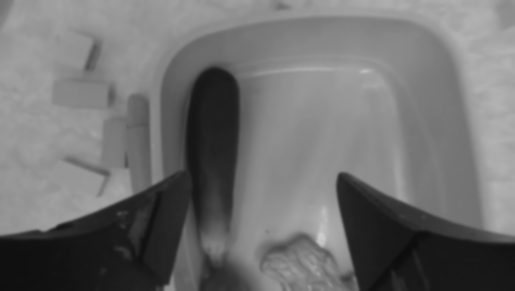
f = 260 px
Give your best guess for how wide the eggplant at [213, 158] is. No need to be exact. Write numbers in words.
four centimetres
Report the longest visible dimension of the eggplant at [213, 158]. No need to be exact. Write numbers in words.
nineteen centimetres
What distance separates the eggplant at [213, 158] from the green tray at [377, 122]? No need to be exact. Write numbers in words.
nineteen centimetres
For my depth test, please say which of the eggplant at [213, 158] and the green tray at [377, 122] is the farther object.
the green tray
